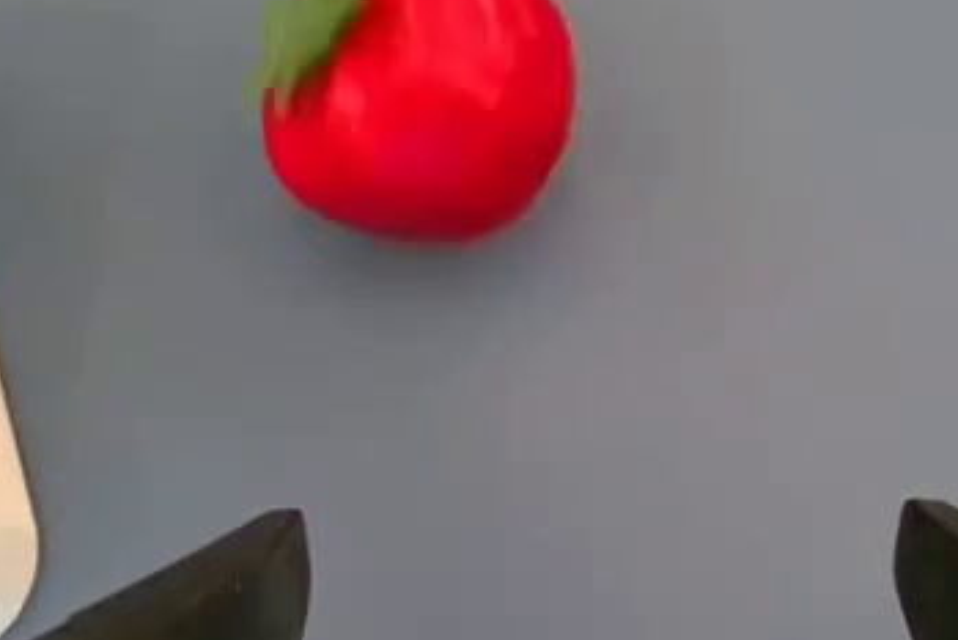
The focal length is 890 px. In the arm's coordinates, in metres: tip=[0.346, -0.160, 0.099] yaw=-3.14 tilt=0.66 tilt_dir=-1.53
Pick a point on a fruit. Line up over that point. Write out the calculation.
Fruit: at (424, 81)
Spot straight below the gripper: (564, 612)
Error right in the picture ≈ -0.027 m
Error up in the picture ≈ 0.093 m
Picture right, in the arm's axes = (cos(yaw), sin(yaw)) = (cos(-3.14), sin(-3.14)) = (-1.000, -0.002)
Picture up, in the arm's axes = (-sin(yaw), cos(yaw)) = (0.002, -1.000)
Move = error right × picture right + error up × picture up = -0.027 × (-1.000, -0.002) + 0.093 × (0.002, -1.000) = (0.027, -0.093) m
Goal = tip + move = (0.346, -0.160) + (0.027, -0.093) = (0.373, -0.253) m
Distance to move = √(0.027² + (-0.093)²) = 0.097 m
Lined up before moving (within 0.02 m)? 0.097 ≥ 0.02, so no
